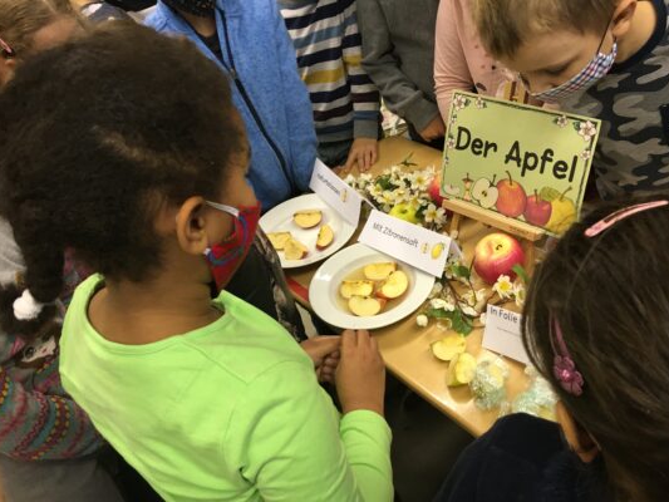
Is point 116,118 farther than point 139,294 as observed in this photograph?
No

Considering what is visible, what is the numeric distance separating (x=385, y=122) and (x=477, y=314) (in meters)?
2.05

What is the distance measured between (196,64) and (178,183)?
16 cm

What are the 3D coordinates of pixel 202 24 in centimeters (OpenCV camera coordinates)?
(-35, -61, 144)

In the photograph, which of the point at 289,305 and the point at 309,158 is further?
the point at 309,158

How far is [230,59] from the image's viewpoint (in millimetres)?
1440

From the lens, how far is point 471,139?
1210 millimetres

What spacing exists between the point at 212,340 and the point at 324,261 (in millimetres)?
676

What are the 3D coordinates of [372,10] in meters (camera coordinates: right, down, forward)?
(0.12, -0.76, 1.69)

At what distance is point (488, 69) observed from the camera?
1.44 m

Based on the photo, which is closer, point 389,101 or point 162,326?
point 162,326

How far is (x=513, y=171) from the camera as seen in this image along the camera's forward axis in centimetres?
116

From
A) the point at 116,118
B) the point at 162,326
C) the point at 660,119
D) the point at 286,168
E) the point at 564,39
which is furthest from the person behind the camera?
the point at 286,168

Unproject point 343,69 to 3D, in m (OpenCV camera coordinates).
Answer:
(0.03, -0.63, 1.86)

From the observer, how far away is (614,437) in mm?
548

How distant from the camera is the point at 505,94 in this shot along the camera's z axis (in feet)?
3.89

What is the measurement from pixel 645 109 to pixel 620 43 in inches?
6.3

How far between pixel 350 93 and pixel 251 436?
1482 millimetres

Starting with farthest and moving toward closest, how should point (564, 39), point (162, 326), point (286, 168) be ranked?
point (286, 168) → point (564, 39) → point (162, 326)

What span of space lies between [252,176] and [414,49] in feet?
2.23

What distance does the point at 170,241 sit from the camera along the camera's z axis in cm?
68

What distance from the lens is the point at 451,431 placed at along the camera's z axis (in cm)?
162

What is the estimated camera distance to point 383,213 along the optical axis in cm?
133
